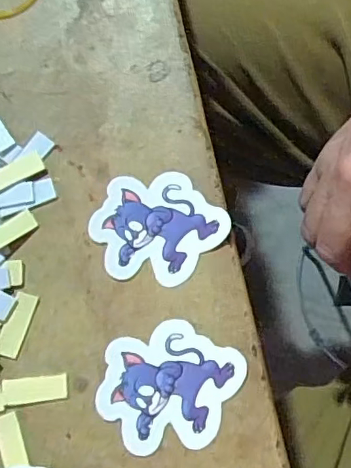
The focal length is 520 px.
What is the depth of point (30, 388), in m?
0.22
